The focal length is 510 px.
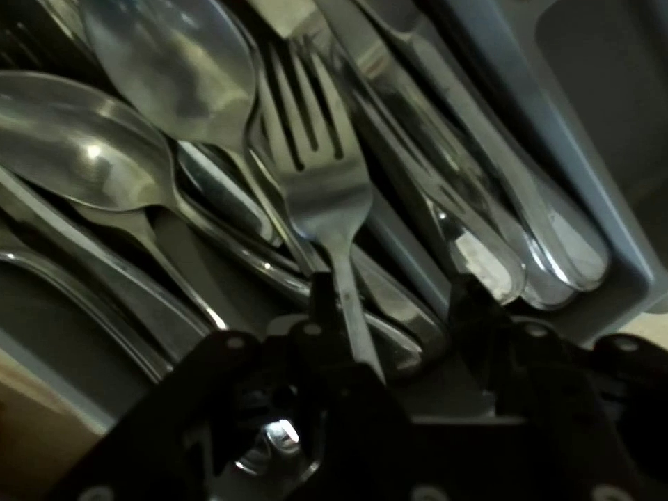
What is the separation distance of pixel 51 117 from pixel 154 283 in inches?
2.55

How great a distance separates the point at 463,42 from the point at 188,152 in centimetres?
9.8

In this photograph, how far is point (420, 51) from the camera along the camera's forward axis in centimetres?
16.4

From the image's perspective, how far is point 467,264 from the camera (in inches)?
7.37

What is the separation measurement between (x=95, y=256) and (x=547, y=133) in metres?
0.16

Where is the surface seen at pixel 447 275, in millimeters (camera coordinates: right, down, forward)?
(41, 9, 190)

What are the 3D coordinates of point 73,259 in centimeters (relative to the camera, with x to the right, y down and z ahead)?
(-9.2, 0.3, 17.5)

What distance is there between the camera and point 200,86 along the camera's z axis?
0.493 ft

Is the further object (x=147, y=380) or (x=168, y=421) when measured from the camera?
(x=147, y=380)

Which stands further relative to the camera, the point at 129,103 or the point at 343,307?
the point at 343,307

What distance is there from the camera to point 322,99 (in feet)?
0.51

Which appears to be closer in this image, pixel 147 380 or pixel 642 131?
pixel 147 380

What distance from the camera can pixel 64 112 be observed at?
0.478ft

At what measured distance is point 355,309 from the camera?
0.17m

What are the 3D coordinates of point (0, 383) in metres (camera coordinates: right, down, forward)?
(-0.141, 0.056, 0.207)

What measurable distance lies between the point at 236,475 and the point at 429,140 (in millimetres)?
155

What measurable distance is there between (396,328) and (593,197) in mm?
86

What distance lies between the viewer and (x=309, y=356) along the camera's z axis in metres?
0.11

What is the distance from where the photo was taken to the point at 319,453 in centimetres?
10.1

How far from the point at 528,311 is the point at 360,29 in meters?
0.12

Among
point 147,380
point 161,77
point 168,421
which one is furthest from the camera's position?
point 147,380

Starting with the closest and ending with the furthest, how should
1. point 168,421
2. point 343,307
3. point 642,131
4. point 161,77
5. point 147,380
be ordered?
point 168,421 → point 161,77 → point 343,307 → point 147,380 → point 642,131

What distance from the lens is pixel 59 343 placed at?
0.561 ft
